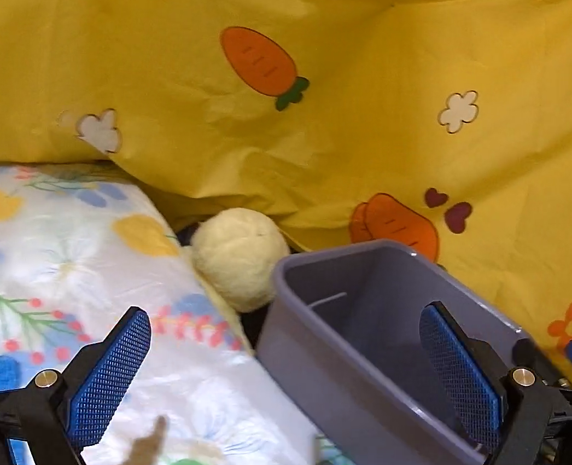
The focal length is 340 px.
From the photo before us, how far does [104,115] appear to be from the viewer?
1.029 feet

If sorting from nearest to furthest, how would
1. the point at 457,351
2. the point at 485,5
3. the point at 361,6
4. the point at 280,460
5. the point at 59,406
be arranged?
the point at 59,406 < the point at 457,351 < the point at 280,460 < the point at 485,5 < the point at 361,6

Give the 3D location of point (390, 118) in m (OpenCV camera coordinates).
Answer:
(0.164, -0.177, 0.483)

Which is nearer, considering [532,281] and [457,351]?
[457,351]

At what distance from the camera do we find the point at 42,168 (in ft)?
1.10

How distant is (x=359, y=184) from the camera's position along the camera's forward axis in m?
0.53

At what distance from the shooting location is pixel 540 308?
0.36 metres

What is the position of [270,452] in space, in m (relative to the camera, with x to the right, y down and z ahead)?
(-0.010, 0.149, 0.190)

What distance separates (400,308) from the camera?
15.35 inches

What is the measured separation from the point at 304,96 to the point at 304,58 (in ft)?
0.22

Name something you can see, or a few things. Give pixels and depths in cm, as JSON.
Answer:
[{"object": "cream plush ball", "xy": [243, 257], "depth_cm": 40.9}, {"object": "floral sheet", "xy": [33, 251], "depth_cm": 24.8}]

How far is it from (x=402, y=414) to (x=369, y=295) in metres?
0.24

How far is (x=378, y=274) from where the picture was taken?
391mm

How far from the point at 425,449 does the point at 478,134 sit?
0.39m

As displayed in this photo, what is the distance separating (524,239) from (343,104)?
14.04 inches

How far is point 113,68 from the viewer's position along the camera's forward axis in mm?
300

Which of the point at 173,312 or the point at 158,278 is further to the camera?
the point at 158,278

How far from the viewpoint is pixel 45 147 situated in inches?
12.25
